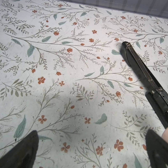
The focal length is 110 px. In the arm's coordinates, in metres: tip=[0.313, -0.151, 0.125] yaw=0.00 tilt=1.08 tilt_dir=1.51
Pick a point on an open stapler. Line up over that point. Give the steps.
Open stapler: at (154, 84)
Spot straight below the gripper: (82, 146)
Offset right in the picture ≈ 0.151 m
Offset up in the picture ≈ 0.105 m
Picture right, in the arm's axes = (cos(yaw), sin(yaw)) = (cos(0.00), sin(0.00)) = (1.000, 0.000)
Picture up, in the arm's axes = (-sin(yaw), cos(yaw)) = (0.000, 1.000)
Move = offset right · picture right + offset up · picture up = 0.151 · (1.000, 0.000) + 0.105 · (0.000, 1.000) = (0.151, 0.105) m
Target = tip + move = (0.313, -0.151) + (0.151, 0.105) = (0.464, -0.046) m
Length of the move = √(0.151² + 0.105²) = 0.184 m
Already lined up (within 0.02 m)? 0.184 ≥ 0.02, so no
